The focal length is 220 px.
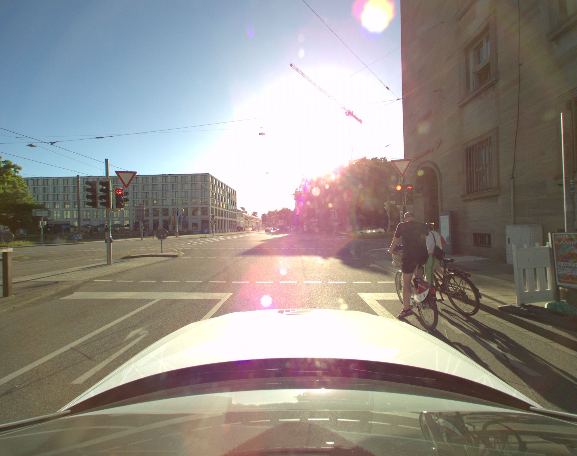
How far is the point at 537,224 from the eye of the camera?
6528 millimetres

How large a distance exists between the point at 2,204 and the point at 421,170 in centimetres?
5904

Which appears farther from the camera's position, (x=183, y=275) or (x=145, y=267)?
(x=145, y=267)

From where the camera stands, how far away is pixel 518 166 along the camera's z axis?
23.4ft

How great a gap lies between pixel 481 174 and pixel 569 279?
6410 millimetres

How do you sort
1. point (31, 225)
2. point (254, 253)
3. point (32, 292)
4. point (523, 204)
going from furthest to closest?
point (31, 225) > point (254, 253) > point (523, 204) > point (32, 292)

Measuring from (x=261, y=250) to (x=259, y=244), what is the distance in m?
4.28

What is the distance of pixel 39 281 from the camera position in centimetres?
632

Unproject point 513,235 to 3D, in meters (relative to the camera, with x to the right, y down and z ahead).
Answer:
(7.20, 0.30, 7.05)

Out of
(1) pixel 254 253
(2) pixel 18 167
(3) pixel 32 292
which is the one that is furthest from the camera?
(2) pixel 18 167

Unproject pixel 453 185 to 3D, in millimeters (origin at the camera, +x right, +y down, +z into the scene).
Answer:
(7510, -1895, 10073)

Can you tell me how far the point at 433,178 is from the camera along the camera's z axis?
1368 centimetres

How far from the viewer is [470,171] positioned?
9.20 meters

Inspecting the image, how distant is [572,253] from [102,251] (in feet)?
75.4

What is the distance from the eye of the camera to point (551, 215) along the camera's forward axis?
6.25 meters

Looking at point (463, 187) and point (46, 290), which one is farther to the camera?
point (463, 187)

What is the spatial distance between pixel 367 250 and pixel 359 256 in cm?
260

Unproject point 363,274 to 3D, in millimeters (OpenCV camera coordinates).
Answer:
(2374, 1571, 7210)

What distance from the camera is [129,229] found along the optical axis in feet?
254

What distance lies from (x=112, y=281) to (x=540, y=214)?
43.0 ft

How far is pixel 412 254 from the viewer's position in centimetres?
358

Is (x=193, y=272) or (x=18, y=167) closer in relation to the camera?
(x=193, y=272)

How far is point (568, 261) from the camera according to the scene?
11.5 ft
